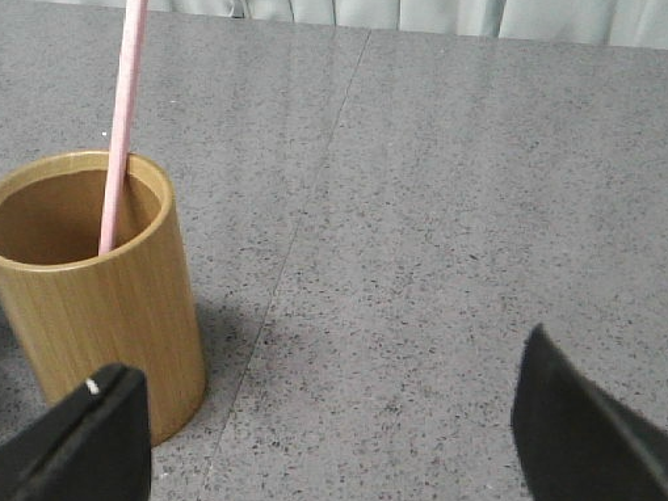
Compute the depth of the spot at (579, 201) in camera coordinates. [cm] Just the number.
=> 48.7
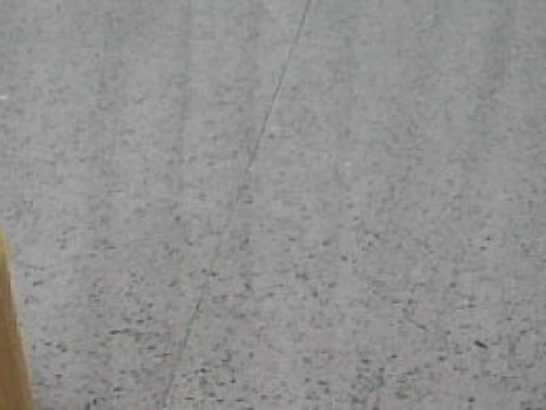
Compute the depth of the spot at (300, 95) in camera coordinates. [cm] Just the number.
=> 61.4
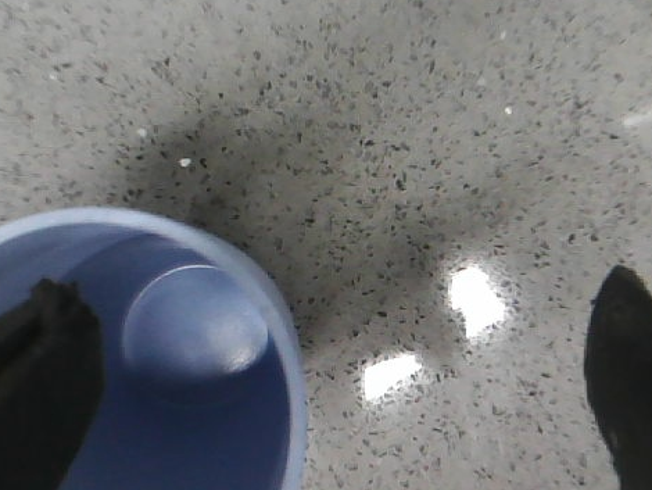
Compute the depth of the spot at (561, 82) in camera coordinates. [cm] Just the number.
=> 23.1
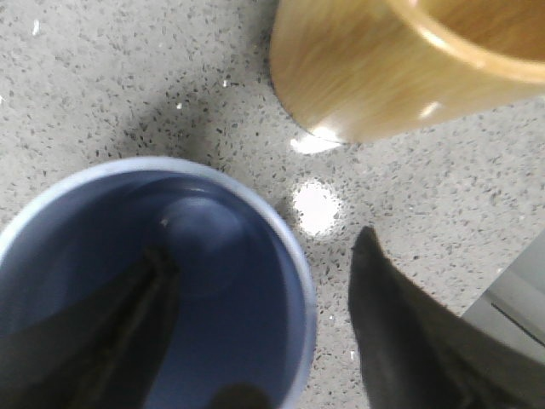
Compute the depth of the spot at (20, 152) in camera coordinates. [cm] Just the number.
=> 19.4
